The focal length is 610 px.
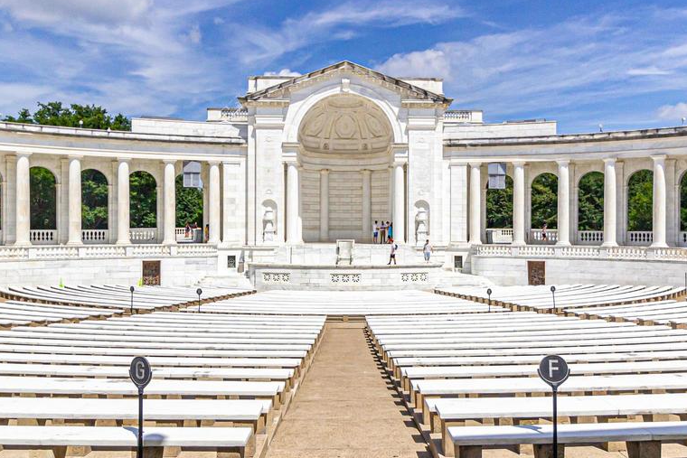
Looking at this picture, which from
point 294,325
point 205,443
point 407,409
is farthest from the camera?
point 294,325

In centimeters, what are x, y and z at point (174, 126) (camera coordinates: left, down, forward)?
(1570, -956, 5679)

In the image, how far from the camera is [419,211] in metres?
52.4

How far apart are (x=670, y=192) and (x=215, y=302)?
3900cm

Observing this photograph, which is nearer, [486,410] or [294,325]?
[486,410]

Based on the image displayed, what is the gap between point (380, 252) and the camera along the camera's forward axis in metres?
48.8

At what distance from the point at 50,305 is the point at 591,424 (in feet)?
76.1

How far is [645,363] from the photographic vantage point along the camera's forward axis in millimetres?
11761

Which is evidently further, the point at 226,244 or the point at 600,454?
the point at 226,244

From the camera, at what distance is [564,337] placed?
15.7 metres

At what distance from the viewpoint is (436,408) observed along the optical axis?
825cm

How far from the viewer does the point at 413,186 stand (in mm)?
52360

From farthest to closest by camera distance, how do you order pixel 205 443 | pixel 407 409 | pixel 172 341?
pixel 172 341 → pixel 407 409 → pixel 205 443

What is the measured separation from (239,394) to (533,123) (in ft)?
176

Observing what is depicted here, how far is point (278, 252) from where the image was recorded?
1926 inches

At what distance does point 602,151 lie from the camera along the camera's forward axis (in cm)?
4879

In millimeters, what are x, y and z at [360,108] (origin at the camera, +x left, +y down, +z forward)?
(-1571, -11043, 55371)

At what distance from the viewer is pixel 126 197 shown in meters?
51.2

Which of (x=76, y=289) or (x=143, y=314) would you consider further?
(x=76, y=289)

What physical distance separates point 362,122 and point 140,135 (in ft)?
65.5

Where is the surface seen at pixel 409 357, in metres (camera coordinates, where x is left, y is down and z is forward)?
(-1.40, 2.72, 12.84)

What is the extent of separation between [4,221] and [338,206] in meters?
29.3

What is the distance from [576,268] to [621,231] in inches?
393
